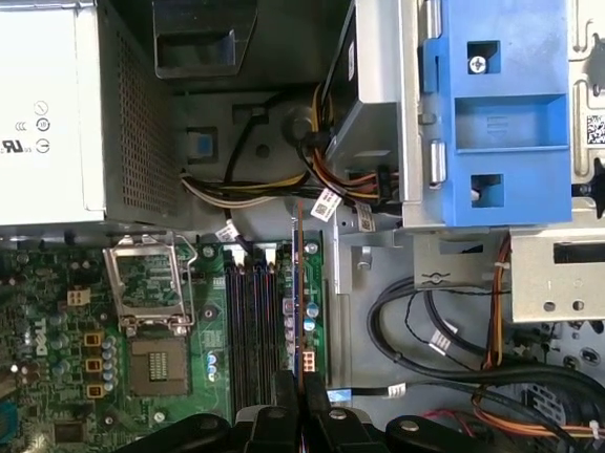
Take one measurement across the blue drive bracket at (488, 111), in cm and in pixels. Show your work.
Actual size ≈ 4.5 cm
Opposite edges: (424, 113), (568, 110)
Size in pixels = √((568 − 424)² + (113 − 110)²) = 144 px
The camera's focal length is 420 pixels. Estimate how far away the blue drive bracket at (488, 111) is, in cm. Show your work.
Distance = focal length × actual size / size in pixels = 420 × 4.5 / 144 = 13.1 cm
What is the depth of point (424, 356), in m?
0.299
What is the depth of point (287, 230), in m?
0.300
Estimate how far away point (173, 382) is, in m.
0.292
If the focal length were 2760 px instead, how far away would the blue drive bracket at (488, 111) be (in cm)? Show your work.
Distance = focal length × actual size / size in pixels = 2760 × 4.5 / 144 = 86.2 cm
